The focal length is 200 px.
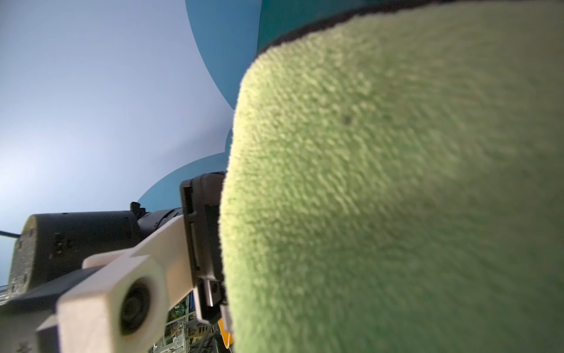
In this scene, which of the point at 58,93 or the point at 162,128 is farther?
the point at 162,128

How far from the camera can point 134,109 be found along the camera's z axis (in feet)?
1.86

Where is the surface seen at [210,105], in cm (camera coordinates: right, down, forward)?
(-24.0, -20.8, 67.2)

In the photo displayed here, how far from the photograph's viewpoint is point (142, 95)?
0.57 m

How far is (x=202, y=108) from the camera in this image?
0.66 meters

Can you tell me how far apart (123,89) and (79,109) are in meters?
0.11

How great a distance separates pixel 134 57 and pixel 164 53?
0.247 ft

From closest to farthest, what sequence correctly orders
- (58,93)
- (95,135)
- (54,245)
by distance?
1. (54,245)
2. (58,93)
3. (95,135)

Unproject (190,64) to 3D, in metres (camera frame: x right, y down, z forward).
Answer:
(-0.275, -0.301, 0.597)

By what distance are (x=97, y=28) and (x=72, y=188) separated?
407 millimetres

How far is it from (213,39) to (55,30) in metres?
0.35

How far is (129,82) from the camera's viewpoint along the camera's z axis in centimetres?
54.0

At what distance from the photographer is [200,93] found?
64.1 cm

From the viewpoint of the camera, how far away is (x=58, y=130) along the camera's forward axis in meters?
0.50

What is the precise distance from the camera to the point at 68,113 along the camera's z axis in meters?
0.50

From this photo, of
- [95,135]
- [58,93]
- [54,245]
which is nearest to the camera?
[54,245]

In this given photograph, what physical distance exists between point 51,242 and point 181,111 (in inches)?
22.36

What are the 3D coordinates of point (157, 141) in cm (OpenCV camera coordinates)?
(-39.7, -8.8, 63.2)

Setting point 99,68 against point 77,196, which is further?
point 77,196

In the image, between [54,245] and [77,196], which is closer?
[54,245]

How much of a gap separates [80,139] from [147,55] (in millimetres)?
277

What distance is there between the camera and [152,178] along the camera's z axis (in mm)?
669

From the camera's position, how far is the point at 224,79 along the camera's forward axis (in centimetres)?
66.0
